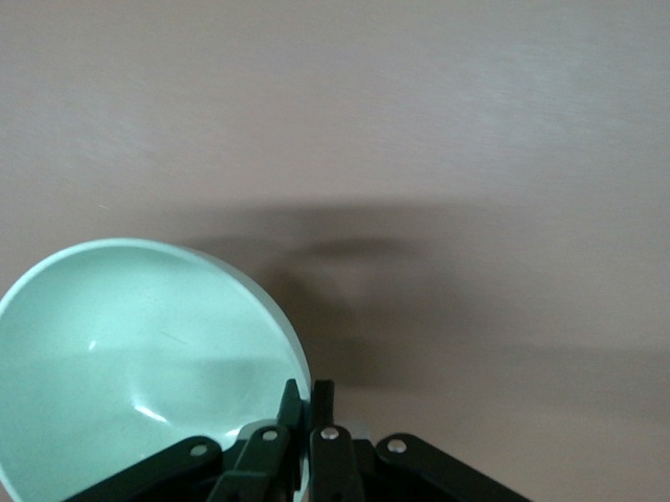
The distance from the camera to the bowl @ (135, 355) is 0.185 meters.
Seen from the camera, the surface at (543, 304) lies at a depth of 0.204 meters.
In camera coordinates, the surface at (176, 129) has a depth of 0.227 meters.
The distance between the lens and the surface at (262, 389) is 0.184 meters.
